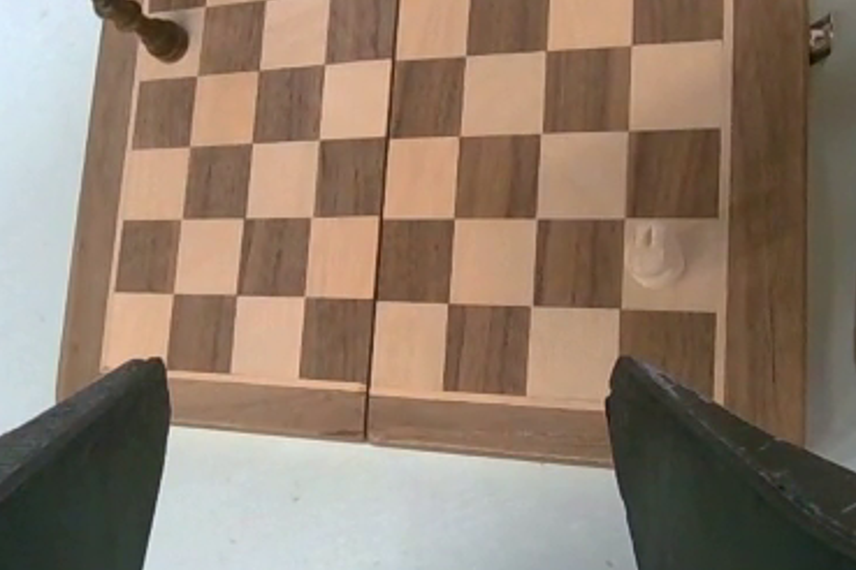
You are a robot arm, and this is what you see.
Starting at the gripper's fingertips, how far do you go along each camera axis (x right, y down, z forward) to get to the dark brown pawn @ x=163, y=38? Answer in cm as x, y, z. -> (-9.2, -11.4, 21.9)
